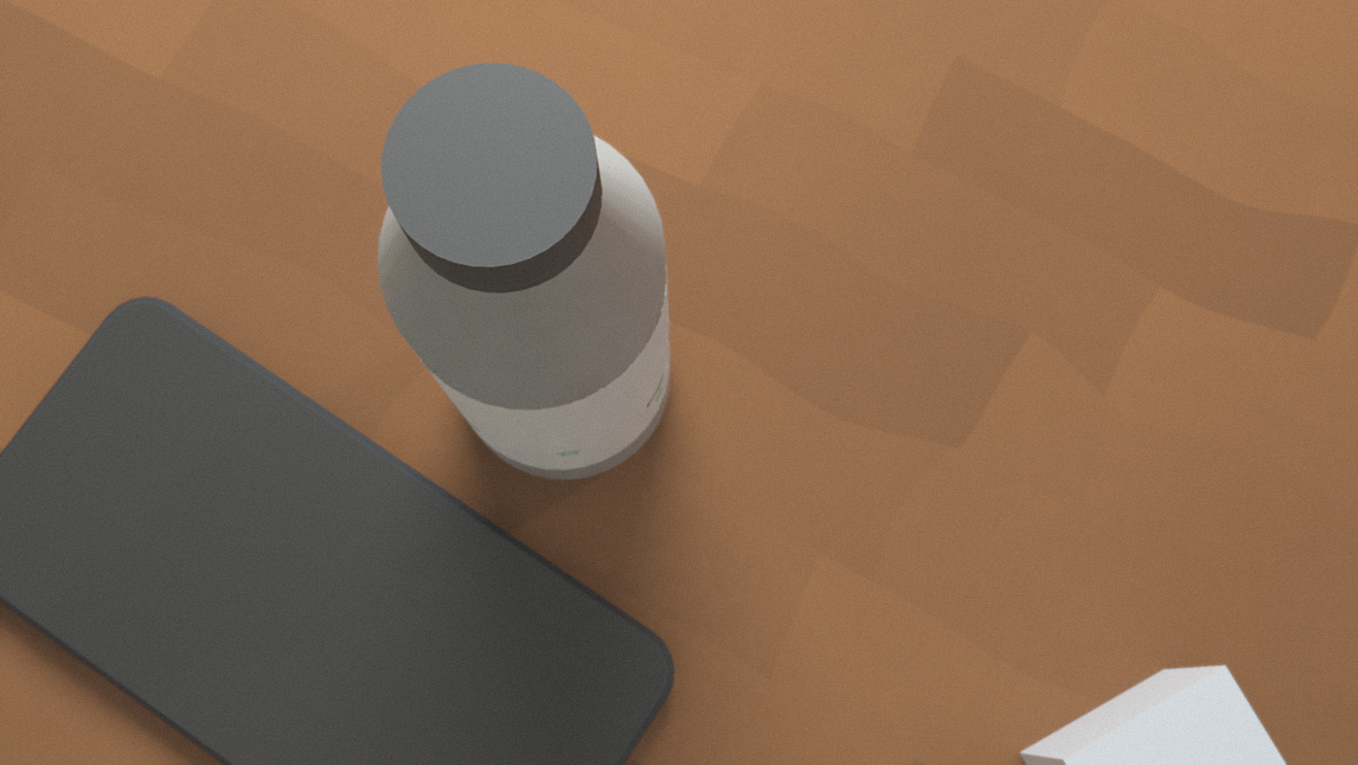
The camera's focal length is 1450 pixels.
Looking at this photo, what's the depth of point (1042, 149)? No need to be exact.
~0.34 meters
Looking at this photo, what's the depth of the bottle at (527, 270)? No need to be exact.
~0.20 meters
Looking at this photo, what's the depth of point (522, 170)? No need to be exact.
~0.20 meters
